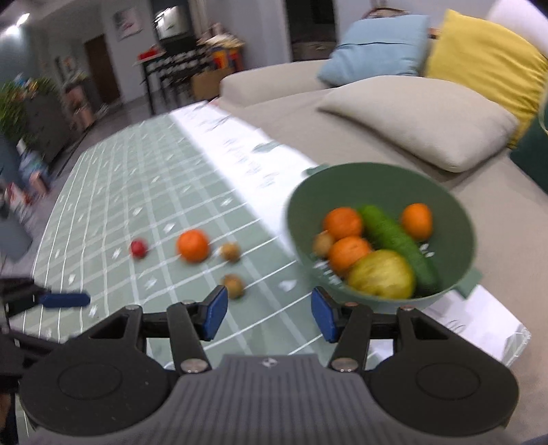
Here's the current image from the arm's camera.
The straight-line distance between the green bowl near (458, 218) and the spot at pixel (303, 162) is 304 millimetres.
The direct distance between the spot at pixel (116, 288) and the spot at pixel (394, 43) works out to 1080 millimetres.
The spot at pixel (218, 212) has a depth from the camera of 388 millimetres.
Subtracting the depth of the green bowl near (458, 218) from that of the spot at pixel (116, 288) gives 79 millimetres.
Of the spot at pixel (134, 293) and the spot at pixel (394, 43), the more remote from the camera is the spot at pixel (394, 43).
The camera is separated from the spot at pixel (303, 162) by 463 millimetres.
